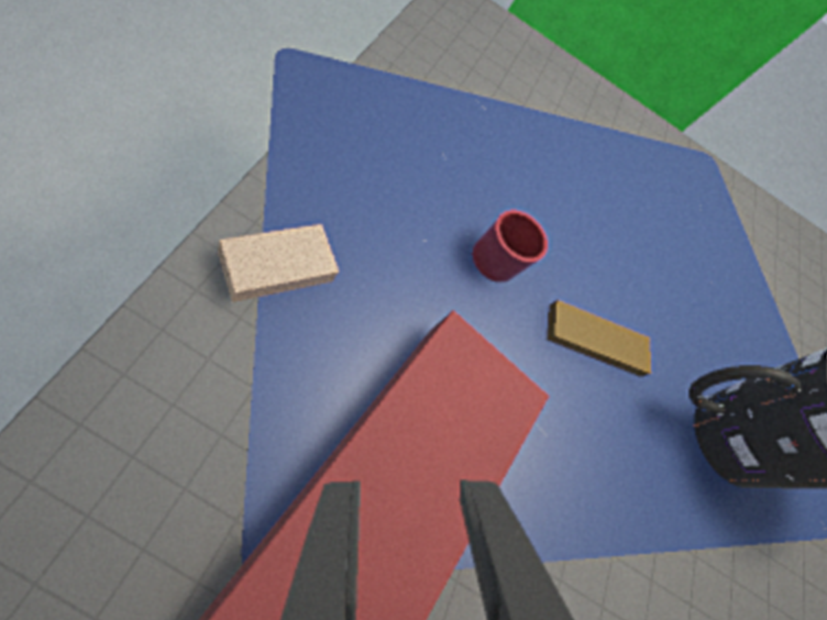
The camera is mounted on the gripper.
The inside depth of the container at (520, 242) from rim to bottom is 1.5 in.
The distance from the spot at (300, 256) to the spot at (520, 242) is 7.6 in.
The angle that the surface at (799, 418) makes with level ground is 86 degrees.
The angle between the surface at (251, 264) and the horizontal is 0 degrees.
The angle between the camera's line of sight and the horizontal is 57 degrees.
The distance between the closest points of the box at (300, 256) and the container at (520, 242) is 4.9 in.
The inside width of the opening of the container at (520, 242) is 1.6 in.
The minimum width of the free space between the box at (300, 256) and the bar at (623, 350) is 7.2 in.
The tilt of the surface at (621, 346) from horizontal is 1 degree.
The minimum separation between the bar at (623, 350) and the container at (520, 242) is 1.5 in.
